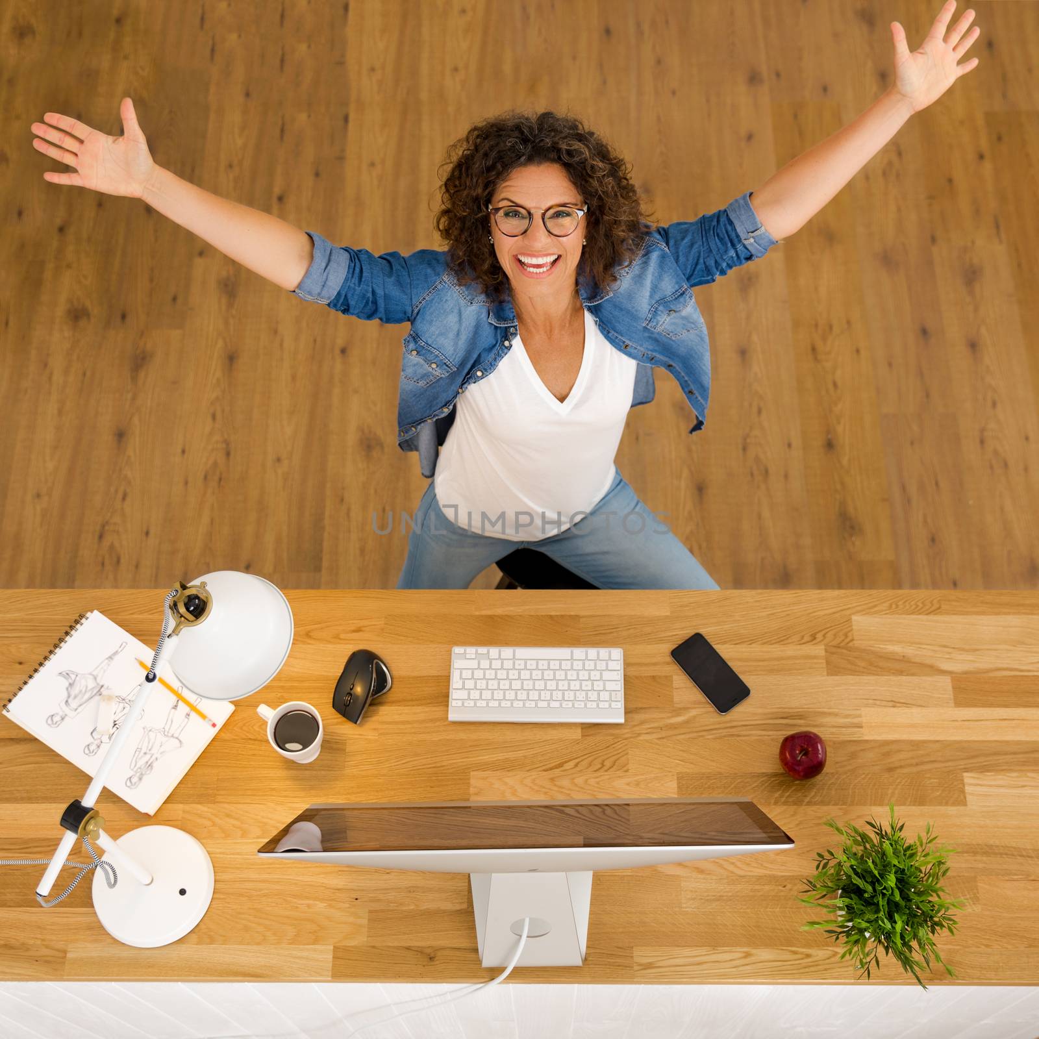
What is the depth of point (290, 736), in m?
1.476
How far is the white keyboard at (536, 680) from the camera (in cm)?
154.2
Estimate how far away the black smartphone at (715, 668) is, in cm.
155.5
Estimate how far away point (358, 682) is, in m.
1.517
